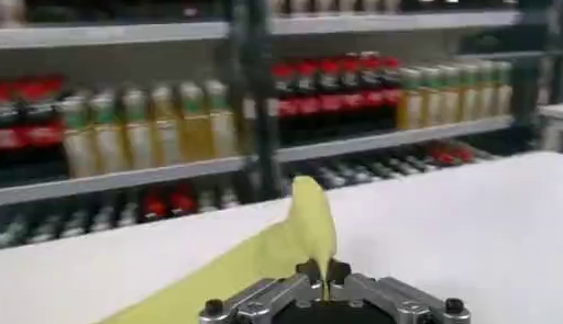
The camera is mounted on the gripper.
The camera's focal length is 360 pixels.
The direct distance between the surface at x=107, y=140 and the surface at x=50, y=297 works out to 65.9 centimeters.
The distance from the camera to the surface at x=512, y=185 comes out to 55.6 centimeters.
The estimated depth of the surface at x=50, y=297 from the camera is 36.5 centimeters.
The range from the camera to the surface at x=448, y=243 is 40.6 centimeters.
